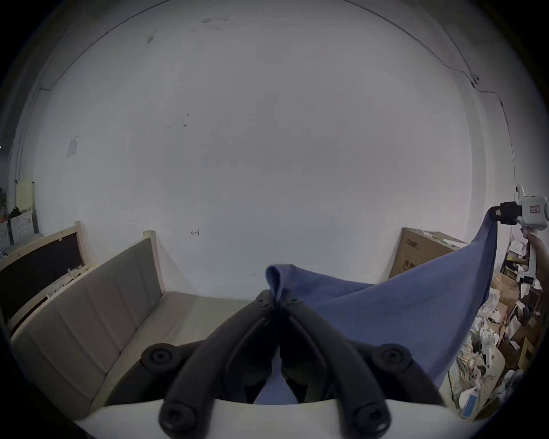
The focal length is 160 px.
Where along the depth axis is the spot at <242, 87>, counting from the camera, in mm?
621 millimeters
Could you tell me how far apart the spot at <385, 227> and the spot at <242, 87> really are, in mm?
1100 millimeters
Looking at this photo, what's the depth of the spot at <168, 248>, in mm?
776 millimeters
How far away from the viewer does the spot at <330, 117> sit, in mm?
680 millimeters
